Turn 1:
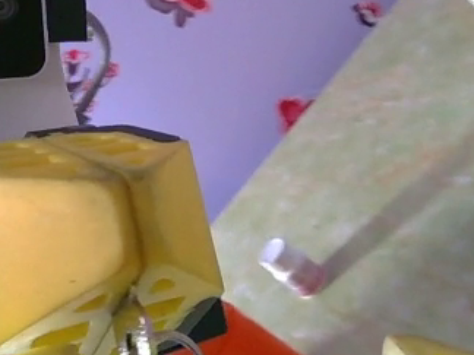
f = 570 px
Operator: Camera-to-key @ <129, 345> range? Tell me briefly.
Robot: About 4.2 inches.
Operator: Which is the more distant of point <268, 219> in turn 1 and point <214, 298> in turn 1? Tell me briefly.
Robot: Point <268, 219> in turn 1 is deeper.
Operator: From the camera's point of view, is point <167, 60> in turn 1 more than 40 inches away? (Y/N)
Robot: N
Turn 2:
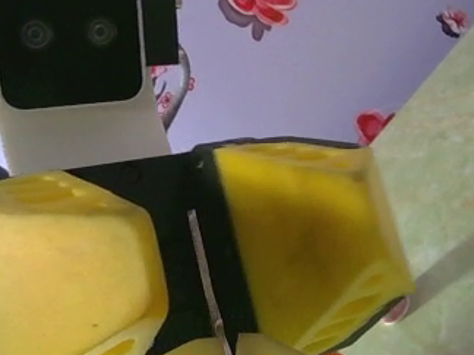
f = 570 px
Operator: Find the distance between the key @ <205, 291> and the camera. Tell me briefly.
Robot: It's about 6.4 inches away.
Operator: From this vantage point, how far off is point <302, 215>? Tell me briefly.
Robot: Its depth is about 4.6 inches.
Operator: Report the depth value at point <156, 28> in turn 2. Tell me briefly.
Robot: It's about 6.8 inches away.
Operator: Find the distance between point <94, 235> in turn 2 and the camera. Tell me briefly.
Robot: The depth is 3.2 inches.
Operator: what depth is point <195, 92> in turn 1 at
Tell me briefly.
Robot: Roughly 29.0 inches.
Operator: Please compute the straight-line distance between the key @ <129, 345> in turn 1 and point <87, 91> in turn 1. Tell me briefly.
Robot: Best guess: 24.5 inches.
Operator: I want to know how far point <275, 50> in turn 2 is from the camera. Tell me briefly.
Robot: Roughly 28.3 inches.
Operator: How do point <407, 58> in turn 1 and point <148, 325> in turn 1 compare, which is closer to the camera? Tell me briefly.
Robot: Point <148, 325> in turn 1, it seems.
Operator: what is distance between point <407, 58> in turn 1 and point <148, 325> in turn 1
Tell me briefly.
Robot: Roughly 22.0 inches in a straight line.
